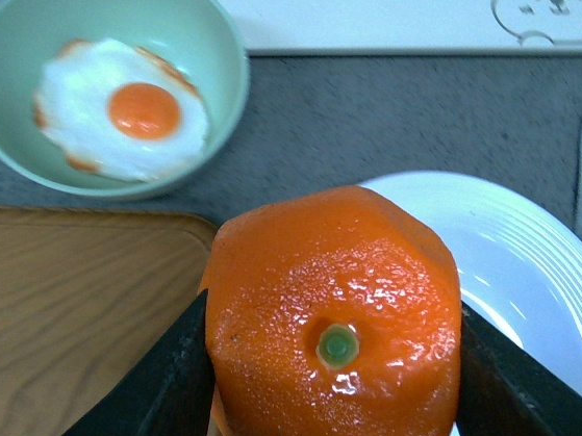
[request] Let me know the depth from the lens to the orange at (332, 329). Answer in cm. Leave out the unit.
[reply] 8.0
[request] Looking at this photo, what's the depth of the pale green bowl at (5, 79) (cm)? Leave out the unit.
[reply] 21.4
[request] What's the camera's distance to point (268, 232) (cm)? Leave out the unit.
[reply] 9.1
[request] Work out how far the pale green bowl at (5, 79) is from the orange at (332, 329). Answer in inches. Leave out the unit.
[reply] 8.9
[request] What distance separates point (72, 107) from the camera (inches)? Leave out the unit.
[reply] 9.0
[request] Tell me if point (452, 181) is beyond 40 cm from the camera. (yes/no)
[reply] no
